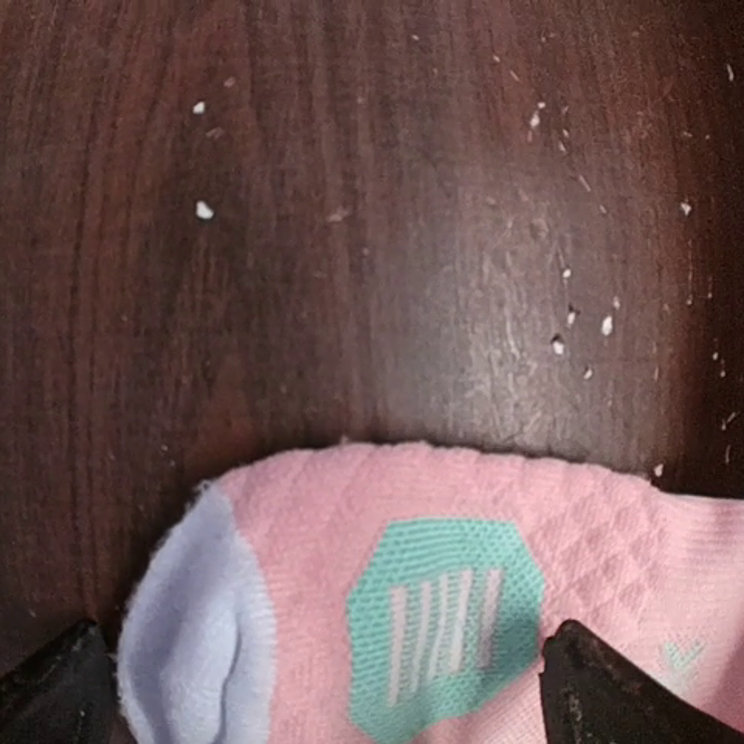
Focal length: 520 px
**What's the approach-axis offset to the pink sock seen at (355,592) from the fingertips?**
Close to 5 millimetres.

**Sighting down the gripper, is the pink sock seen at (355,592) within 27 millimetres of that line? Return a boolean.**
True

